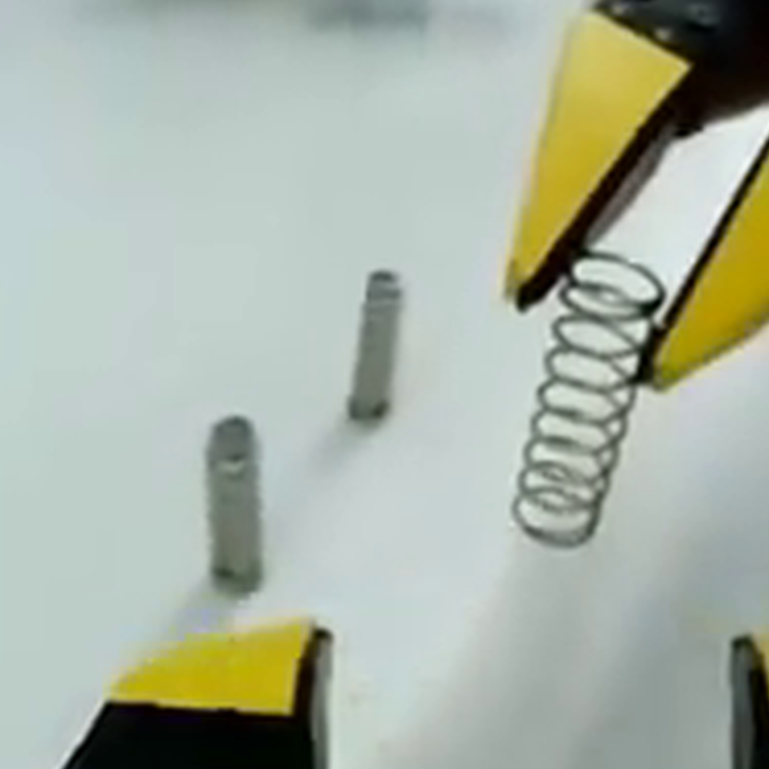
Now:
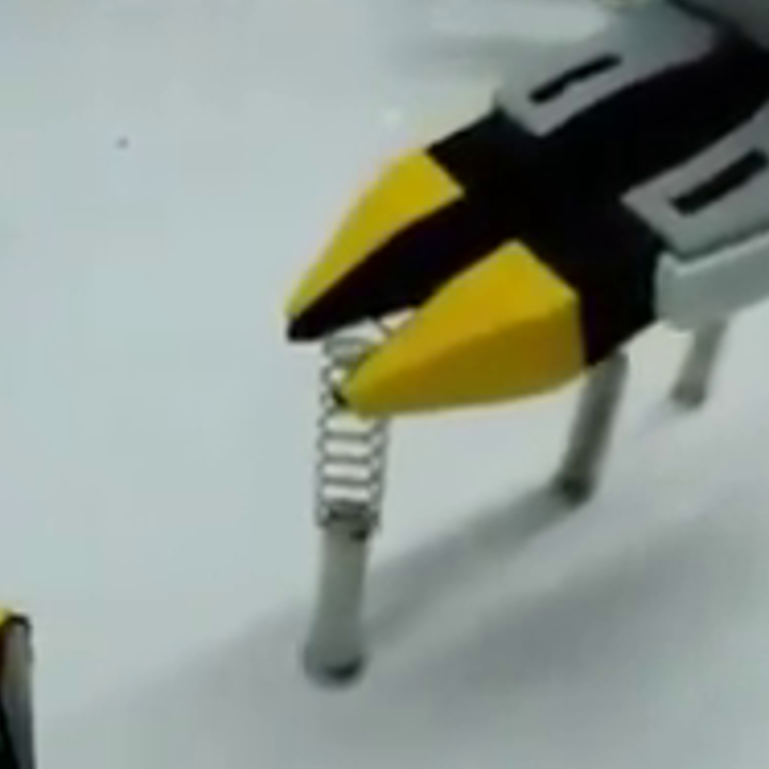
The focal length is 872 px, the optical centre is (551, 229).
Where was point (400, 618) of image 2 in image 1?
out of view
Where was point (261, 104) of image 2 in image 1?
out of view
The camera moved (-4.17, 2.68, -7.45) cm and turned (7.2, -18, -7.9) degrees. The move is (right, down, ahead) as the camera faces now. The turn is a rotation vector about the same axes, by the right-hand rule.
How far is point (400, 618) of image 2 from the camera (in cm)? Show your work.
Same point in image 1: out of view, so can't triangulate
Depth ≈ 23.3 cm
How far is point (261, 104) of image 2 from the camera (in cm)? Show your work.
Same point in image 1: out of view, so can't triangulate
Depth ≈ 67.0 cm
